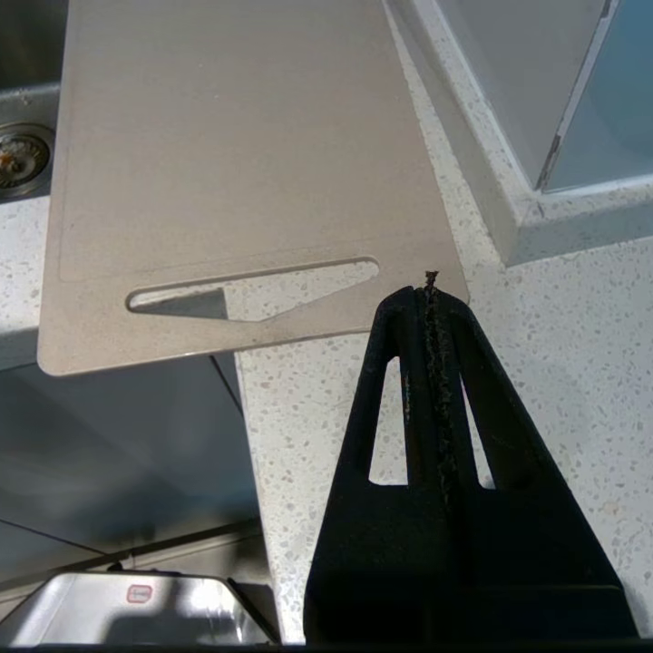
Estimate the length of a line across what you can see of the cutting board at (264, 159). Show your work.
Physical size ≈ 23.5 cm
Edges: (53, 190), (422, 136)
Size in pixels = √((422 - 53)² + (190 - 136)²) = 373 px
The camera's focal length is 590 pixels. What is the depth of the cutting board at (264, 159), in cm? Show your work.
Distance from the camera = focal length × physical size / size in pixels = 590 × 23.5 / 373 = 37.2 cm
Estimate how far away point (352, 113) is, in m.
0.388
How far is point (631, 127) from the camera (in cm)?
26.7
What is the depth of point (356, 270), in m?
0.327
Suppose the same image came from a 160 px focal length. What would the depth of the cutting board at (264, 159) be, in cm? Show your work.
Distance from the camera = focal length × physical size / size in pixels = 160 × 23.5 / 373 = 10.1 cm
